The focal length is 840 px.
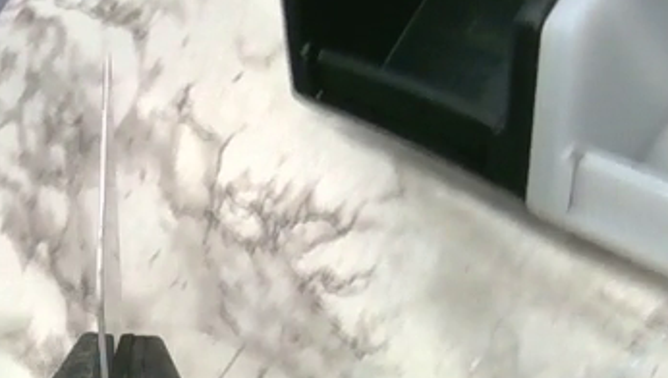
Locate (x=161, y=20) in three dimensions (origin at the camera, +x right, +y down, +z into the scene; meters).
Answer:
(-0.104, -0.101, 0.499)

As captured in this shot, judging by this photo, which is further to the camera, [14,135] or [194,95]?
[14,135]

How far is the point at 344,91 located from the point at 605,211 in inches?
4.61

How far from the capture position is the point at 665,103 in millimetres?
301

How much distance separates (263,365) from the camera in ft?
1.189

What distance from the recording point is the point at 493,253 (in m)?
0.327

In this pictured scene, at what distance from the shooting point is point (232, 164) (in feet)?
1.377

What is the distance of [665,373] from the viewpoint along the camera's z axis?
28.1cm

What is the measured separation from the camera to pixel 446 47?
0.371 m

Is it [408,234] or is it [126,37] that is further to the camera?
[126,37]

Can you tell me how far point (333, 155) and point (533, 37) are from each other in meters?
0.140

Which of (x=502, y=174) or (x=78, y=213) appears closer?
(x=502, y=174)

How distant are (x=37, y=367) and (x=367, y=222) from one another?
0.214 m

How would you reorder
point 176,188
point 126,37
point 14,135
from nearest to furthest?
point 176,188
point 126,37
point 14,135

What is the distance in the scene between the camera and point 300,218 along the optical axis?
1.256 ft

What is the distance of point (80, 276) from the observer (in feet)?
1.486

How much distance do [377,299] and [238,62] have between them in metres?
0.164

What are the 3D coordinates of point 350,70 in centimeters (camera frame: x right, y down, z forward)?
(0.4, -4.6, 33.9)

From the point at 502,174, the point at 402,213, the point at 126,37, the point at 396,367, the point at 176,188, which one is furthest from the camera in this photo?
the point at 126,37

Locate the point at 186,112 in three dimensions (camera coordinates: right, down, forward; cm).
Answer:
(-8.1, -4.1, 45.3)

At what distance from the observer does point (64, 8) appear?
1.864ft

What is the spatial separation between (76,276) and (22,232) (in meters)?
0.071
